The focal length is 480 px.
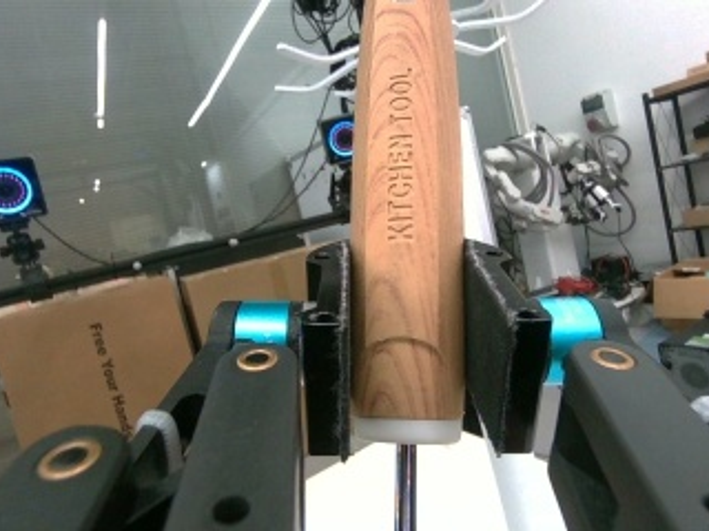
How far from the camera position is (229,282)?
2029 mm

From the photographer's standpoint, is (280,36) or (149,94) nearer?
(149,94)

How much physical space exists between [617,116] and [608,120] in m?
0.067

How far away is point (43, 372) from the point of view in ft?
5.628

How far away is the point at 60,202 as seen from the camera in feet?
7.857

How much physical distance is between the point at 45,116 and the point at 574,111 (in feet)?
10.607

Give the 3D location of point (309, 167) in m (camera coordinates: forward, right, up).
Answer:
(2.768, -0.261, 0.566)

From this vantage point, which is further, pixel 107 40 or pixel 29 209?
pixel 107 40

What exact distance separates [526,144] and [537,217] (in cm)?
48.4

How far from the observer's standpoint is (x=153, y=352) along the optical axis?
185.8 cm

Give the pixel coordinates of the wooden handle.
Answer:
(406, 209)

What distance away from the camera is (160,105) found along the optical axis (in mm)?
2573

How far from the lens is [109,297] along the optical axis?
1824 millimetres

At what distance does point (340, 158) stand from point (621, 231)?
258.6 centimetres

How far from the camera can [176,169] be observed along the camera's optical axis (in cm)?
261.5

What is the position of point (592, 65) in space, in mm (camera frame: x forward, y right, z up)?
(3175, 1580, 1332)

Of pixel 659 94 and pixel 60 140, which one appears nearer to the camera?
pixel 60 140

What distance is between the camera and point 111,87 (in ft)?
8.100
